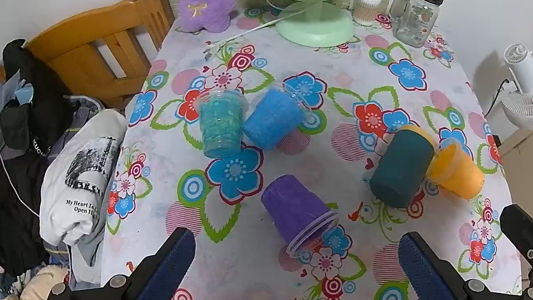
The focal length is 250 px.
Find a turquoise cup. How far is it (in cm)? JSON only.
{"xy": [220, 121], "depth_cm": 31.0}
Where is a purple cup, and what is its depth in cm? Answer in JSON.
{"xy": [294, 214], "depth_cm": 25.6}
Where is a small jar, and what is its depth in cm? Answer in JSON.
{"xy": [366, 7], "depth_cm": 46.1}
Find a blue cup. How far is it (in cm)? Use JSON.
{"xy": [273, 118], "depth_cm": 31.6}
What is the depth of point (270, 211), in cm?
28.3
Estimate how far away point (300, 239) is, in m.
0.25
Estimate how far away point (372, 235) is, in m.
0.31
